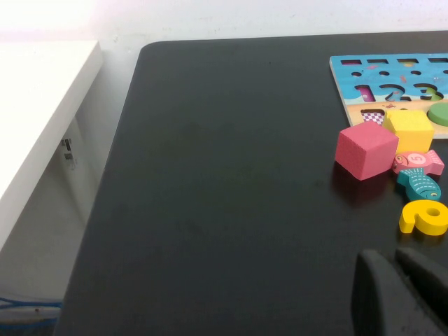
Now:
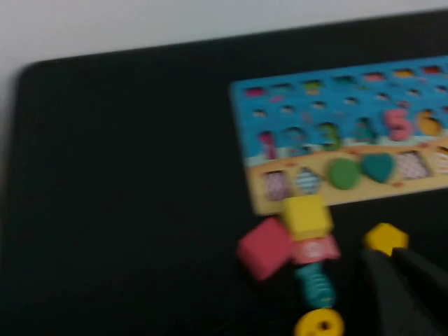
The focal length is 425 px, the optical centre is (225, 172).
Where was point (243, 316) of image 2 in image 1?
[340, 201]
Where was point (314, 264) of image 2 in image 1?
[419, 169]
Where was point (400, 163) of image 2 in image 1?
out of view
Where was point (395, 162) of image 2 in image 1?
out of view
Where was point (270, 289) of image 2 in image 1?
[369, 185]
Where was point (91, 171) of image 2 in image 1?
[198, 99]
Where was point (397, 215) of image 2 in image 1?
out of view
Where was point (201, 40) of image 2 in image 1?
[302, 35]
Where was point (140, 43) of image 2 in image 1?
[249, 32]
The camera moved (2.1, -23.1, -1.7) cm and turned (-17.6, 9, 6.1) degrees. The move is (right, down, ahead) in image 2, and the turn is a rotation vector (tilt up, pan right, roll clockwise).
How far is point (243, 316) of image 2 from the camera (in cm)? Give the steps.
In image 1: (340, 201)
Lens distortion: small
With the camera's turn undone = (340, 201) rotated by (17.6, -9, -6.1) degrees = (268, 60)
Shift in y = 60 − 316 = -256 px
Pixels from centre = 60 − 172 = -112 px
Depth = (focal length × move down − pixels from centre × move ahead) / shift = (425 × (-23.1) − (-112) × (-1.7)) / (-256) = (-9817.5 − 190.4) / (-256) = -10007.9 / (-256) = 39.1 cm
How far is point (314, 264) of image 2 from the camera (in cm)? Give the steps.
In image 1: (419, 169)
Lens distortion: small
With the camera's turn undone = (419, 169) rotated by (17.6, -9, -6.1) degrees = (343, 20)
Shift in y = 20 − 264 = -244 px
Pixels from centre = 20 − 172 = -152 px
Depth = (focal length × move down − pixels from centre × move ahead) / shift = (425 × (-23.1) − (-152) × (-1.7)) / (-244) = (-9817.5 − 258.4) / (-244) = -10075.9 / (-244) = 41.3 cm
